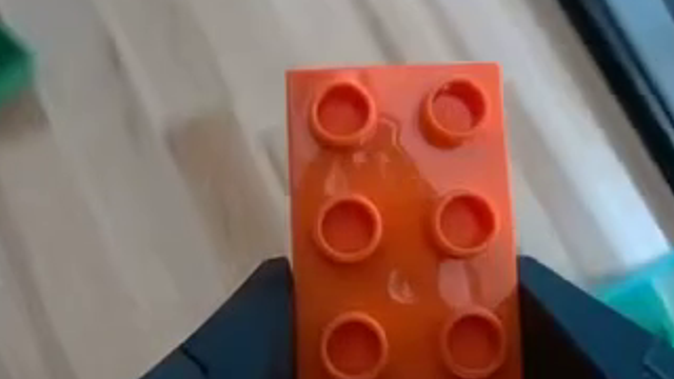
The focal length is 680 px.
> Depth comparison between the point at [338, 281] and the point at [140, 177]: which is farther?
the point at [140, 177]
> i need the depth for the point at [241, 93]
35.0 cm
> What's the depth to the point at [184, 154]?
33.1 cm
